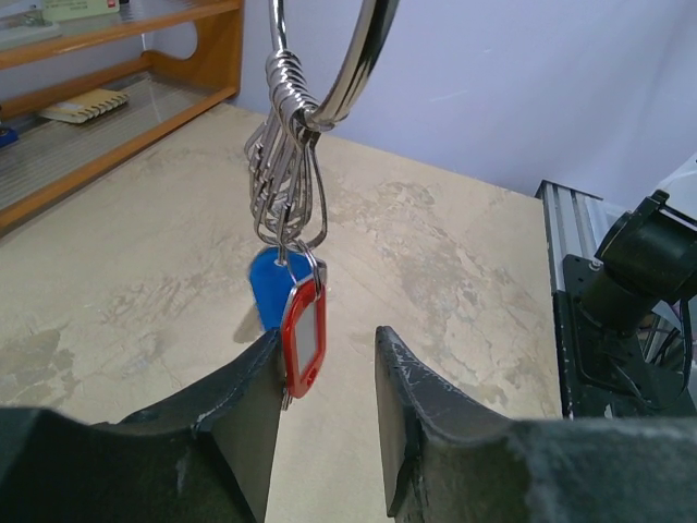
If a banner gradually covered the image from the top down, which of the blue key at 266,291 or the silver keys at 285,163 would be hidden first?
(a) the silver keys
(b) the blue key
a
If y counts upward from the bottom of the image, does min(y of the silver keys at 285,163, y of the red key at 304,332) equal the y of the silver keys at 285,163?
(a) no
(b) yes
a
